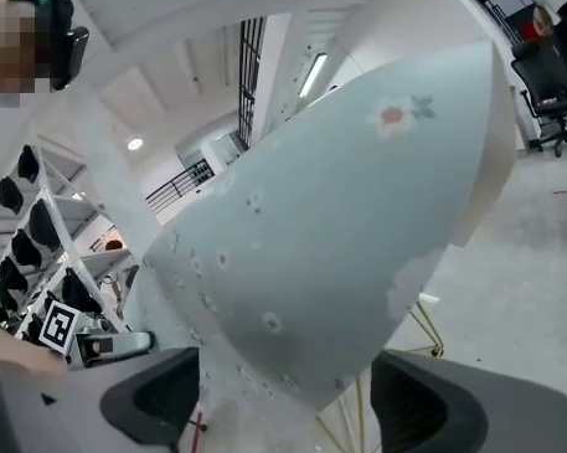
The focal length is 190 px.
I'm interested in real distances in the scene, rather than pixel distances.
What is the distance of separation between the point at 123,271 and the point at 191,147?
661.6 cm

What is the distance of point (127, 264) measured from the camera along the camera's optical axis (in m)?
1.98

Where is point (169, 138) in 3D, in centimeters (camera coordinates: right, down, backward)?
(-425.3, -348.5, -645.2)

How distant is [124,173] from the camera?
1205 millimetres

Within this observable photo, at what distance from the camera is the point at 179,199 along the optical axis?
7.08 m

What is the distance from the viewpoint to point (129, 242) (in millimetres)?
1113

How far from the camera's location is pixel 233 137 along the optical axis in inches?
309.71

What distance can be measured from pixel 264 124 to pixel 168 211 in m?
5.07

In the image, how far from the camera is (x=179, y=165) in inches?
276.17

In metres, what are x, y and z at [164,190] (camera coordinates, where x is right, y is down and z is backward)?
(-4.750, -1.588, -6.975)

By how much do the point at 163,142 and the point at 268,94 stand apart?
5139mm

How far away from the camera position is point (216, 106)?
689.0cm

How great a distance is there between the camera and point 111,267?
3.795 ft

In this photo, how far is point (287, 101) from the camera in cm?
423.5

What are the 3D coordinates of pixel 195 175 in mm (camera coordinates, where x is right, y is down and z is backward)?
(-3548, -2156, -7371)
